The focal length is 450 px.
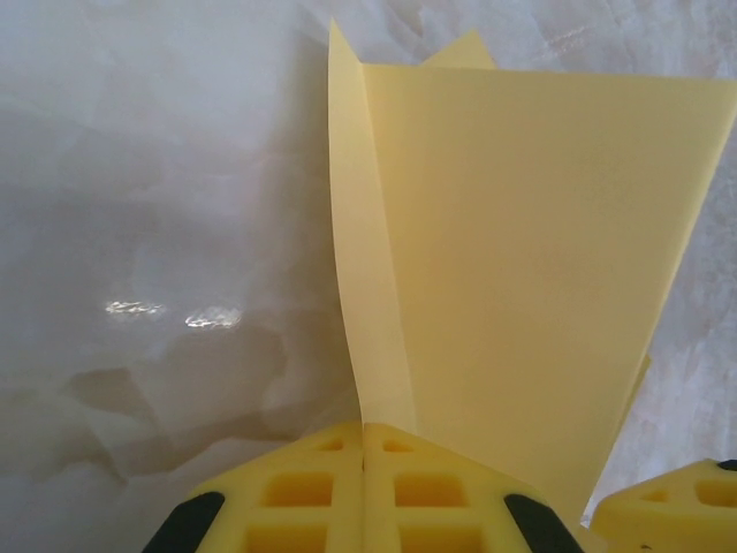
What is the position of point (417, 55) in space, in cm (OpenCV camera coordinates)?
(1.6, -6.2, 12.4)

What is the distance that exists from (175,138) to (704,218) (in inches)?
11.77

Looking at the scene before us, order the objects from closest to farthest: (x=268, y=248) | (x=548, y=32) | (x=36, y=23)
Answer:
(x=36, y=23) → (x=268, y=248) → (x=548, y=32)

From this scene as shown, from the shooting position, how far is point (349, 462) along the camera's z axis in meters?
0.073

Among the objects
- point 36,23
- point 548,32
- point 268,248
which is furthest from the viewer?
point 548,32

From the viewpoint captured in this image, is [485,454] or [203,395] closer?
[203,395]

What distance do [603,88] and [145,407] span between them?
0.117m

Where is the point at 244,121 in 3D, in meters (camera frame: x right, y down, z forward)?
(-0.024, -0.033, 0.094)

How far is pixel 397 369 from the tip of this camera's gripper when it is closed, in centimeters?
2.4

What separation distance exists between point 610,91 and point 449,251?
50 mm

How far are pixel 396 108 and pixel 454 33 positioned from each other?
0.148 ft

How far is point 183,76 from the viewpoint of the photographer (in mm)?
86

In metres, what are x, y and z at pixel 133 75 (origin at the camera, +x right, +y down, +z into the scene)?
(-0.041, -0.037, 0.081)

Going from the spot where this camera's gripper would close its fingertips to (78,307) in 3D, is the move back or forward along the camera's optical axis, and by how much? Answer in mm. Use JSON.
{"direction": "back", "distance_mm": 18}

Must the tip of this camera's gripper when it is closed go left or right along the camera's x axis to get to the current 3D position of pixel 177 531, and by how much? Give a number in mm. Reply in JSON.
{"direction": "left", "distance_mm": 23}

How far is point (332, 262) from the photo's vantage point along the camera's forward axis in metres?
0.107

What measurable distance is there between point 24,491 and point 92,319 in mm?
28

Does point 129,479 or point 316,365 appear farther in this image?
point 316,365

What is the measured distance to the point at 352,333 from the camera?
0.108 m

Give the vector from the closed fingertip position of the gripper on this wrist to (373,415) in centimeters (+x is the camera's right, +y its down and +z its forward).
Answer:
(0.2, -0.2, 1.5)

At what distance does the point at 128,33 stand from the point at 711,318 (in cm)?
32.5

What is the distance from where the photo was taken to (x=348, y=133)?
4.21 inches

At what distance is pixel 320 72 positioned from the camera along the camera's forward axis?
0.105 m

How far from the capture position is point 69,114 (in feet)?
0.246

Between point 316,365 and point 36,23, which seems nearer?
point 36,23

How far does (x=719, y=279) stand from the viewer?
282 mm

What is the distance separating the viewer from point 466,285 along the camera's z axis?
4.35 inches
